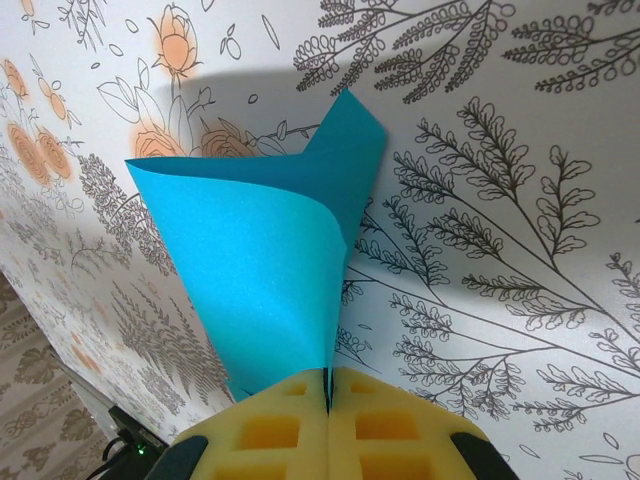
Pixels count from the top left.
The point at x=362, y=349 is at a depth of 13.5 cm.
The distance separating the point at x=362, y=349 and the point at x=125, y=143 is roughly 12.7 cm.
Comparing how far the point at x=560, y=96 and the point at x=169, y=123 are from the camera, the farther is the point at x=169, y=123.
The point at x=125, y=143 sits 16.2 cm from the camera.
